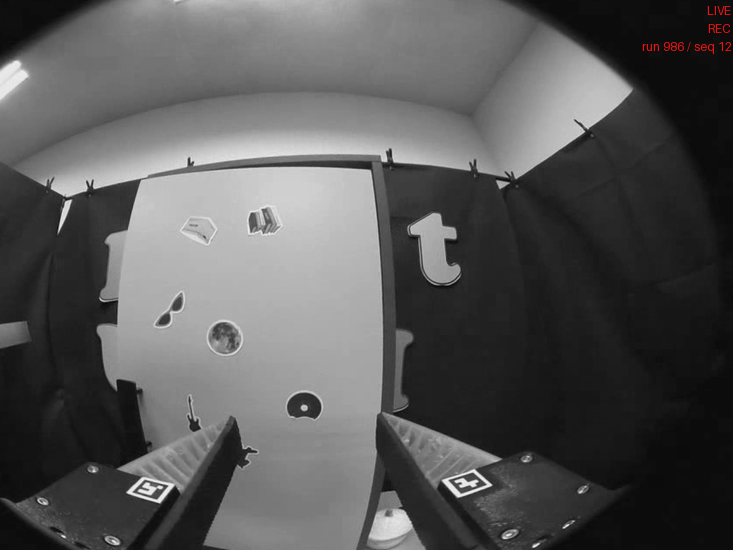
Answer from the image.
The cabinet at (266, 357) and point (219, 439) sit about 18.9 centimeters from each other.
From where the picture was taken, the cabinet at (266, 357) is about 28.2 centimeters away.
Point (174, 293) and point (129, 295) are 6.9 centimeters apart.
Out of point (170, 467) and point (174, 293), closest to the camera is point (170, 467).
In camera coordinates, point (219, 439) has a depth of 9.9 centimeters.
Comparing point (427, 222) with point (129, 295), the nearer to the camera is point (129, 295).
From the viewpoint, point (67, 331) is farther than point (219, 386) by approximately 18.8 centimeters.
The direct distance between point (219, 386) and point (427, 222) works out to 82.2 centimeters.
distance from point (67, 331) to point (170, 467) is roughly 90.0 centimeters
